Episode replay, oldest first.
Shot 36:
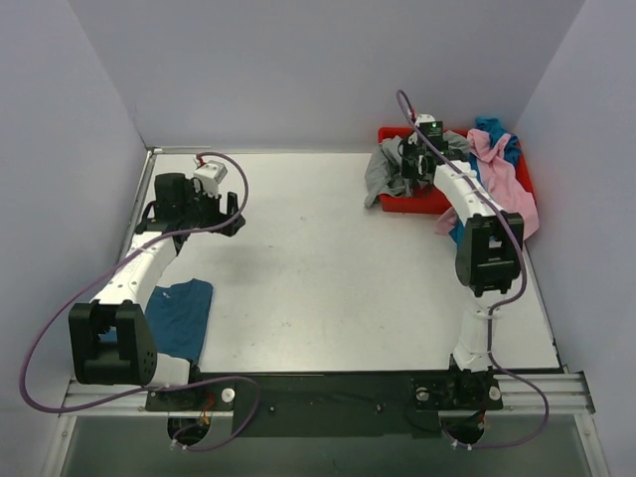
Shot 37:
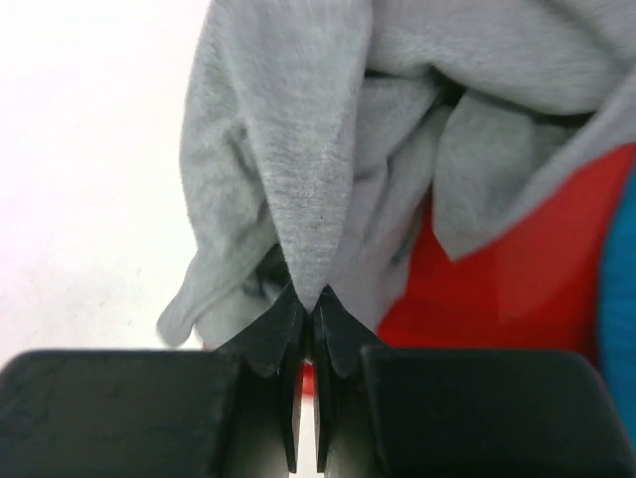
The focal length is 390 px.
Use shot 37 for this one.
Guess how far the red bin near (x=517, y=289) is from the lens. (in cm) I'd say 24.7 cm.
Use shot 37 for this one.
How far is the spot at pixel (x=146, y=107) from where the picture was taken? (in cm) It's about 28.1 cm away.
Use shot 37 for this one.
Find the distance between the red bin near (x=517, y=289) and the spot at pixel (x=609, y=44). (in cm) Looks like 13.9 cm.
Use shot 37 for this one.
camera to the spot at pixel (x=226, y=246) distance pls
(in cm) The spot at pixel (x=226, y=246) sits about 18.2 cm away.
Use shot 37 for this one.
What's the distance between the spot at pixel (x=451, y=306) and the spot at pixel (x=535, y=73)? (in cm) They're about 14.1 cm apart.
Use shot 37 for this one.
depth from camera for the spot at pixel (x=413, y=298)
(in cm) Depth: 25.4 cm.
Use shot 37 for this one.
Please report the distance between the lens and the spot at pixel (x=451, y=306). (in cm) 25.2 cm or so.
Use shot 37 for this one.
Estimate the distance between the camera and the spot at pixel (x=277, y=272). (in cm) It's 18.9 cm away.
